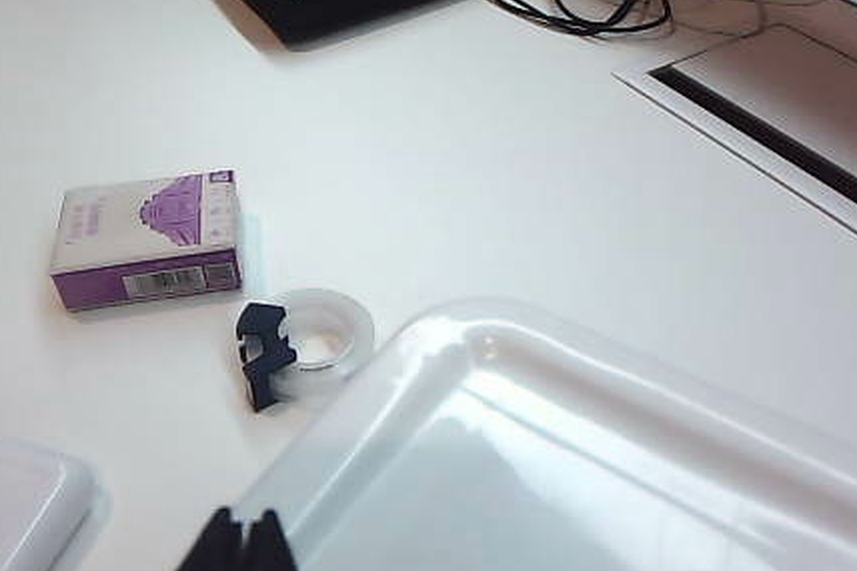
The box located at (155, 237) is the destination. Which way should the tape roll located at (329, 327) be pushed: left or right?
left

the spot where the white tray located at (519, 497) is: what camera-relative move (left/right, up/down, forward/back) gets the tape roll located at (329, 327) there?
right: 5.9 centimeters, down: 4.4 centimeters and back: 5.9 centimeters

With respect to the white tray located at (519, 497), does the box located at (155, 237) appear down or up in the frame?
up

